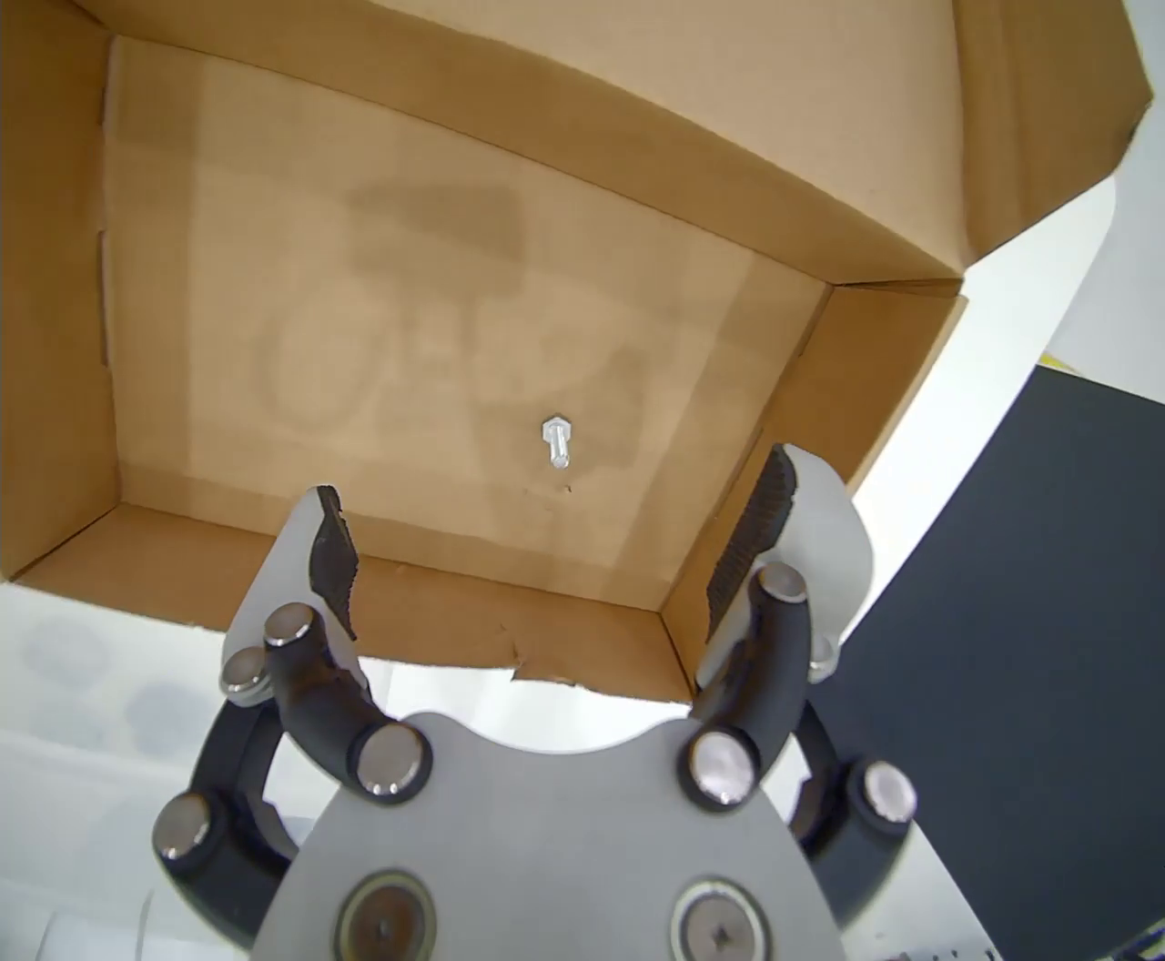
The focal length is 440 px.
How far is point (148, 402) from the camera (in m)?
0.196
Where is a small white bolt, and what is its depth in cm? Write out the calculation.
Pixel: (556, 431)
Opposite edges: (557, 416), (557, 468)
Size in the image = 468 - 416 = 52 px
True size: about 2.6 cm
Depth = focal length * true size / size in the image = 440 * 2.6 / 52 = 22.0 cm
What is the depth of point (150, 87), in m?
0.146
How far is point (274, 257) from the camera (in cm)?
17.7
